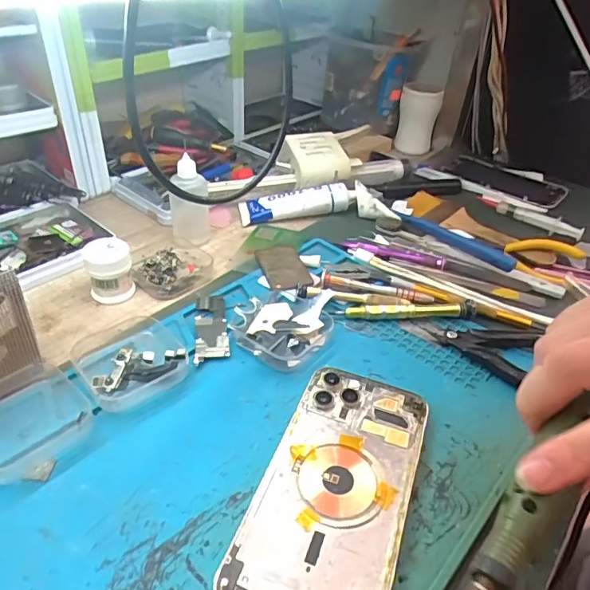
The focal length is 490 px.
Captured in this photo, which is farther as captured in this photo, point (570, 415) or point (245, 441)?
point (245, 441)

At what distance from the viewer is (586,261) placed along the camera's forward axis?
46.6 centimetres

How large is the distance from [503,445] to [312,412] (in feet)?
0.394

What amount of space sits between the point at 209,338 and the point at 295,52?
21.58 inches

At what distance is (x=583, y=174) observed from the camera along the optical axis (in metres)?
0.688

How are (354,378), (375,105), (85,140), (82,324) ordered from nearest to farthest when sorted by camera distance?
(354,378), (82,324), (85,140), (375,105)

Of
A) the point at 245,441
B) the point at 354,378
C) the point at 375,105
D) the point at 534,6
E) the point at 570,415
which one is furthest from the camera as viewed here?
the point at 375,105

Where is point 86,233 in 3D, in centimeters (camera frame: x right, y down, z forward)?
(-19.6, -5.8, 46.3)

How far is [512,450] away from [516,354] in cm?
8.5

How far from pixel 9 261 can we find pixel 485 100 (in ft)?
2.020

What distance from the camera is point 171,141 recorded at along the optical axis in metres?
0.582

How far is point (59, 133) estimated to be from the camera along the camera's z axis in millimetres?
467

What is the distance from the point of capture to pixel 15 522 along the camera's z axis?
0.249 metres

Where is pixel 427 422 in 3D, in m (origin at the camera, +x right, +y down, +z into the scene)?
(0.085, 0.082, 0.316)

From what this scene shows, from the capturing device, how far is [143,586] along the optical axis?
0.759 feet

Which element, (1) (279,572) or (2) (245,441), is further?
(2) (245,441)

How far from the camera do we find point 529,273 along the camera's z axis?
0.447m

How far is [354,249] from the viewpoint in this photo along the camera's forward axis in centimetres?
46.3

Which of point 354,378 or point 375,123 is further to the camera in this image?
point 375,123

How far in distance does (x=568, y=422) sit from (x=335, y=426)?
0.127 m

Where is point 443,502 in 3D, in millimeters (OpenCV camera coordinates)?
(83, 116, 274)

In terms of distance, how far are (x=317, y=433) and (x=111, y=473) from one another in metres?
0.119

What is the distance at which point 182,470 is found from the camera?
27.9 centimetres
